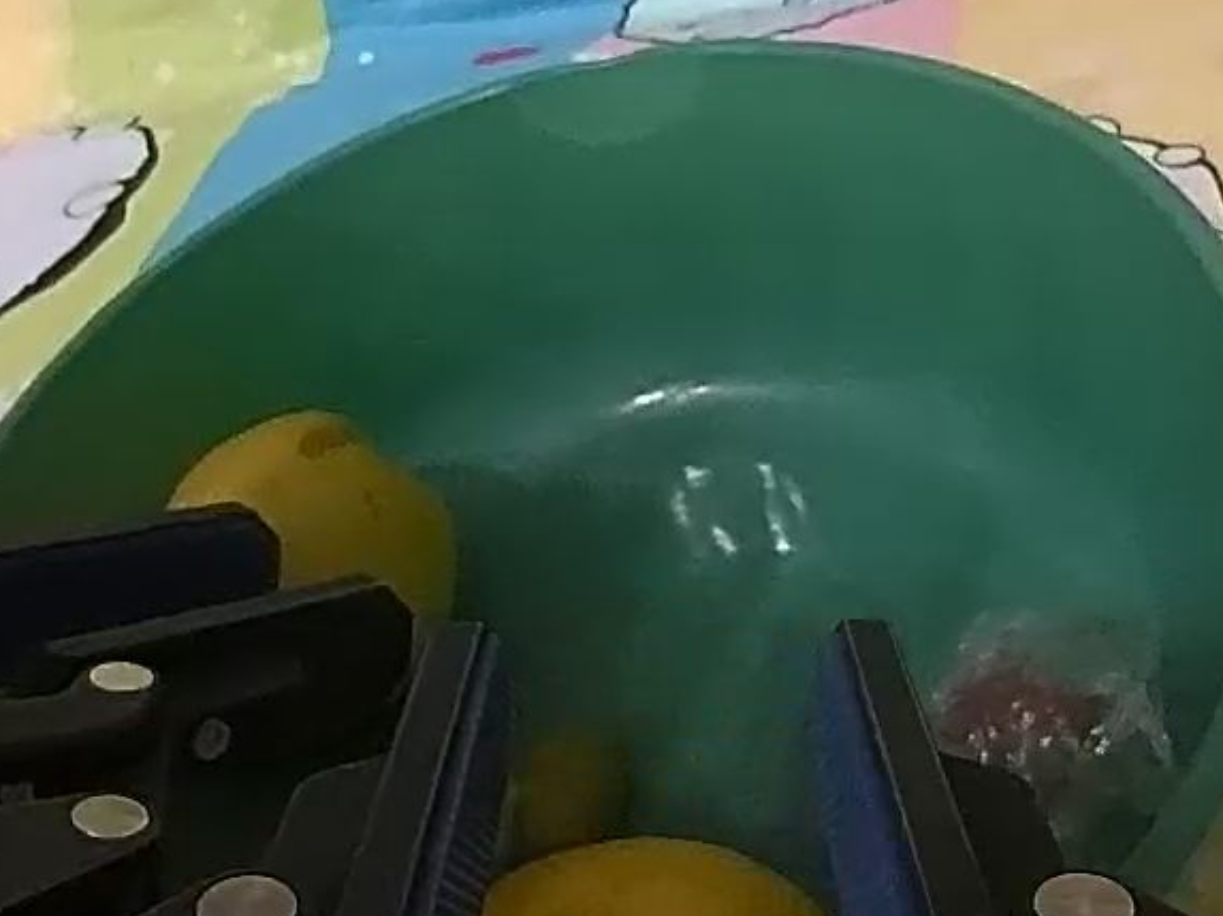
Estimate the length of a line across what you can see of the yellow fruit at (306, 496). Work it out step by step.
Real size ~ 4.9 cm
Opposite edges: (224, 440), (450, 594)
Size in the image = sqrt((450 - 224)**2 + (594 - 440)**2) = 273 px
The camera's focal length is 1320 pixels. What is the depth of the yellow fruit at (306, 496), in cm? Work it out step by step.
Distance from the camera = focal length * real size / size in the image = 1320 * 4.9 / 273 = 23.7 cm
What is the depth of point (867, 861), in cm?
9.0
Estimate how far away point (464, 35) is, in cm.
47.0
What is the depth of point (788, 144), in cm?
24.3
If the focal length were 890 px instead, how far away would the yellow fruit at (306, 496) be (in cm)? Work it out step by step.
Distance from the camera = focal length * real size / size in the image = 890 * 4.9 / 273 = 16.0 cm
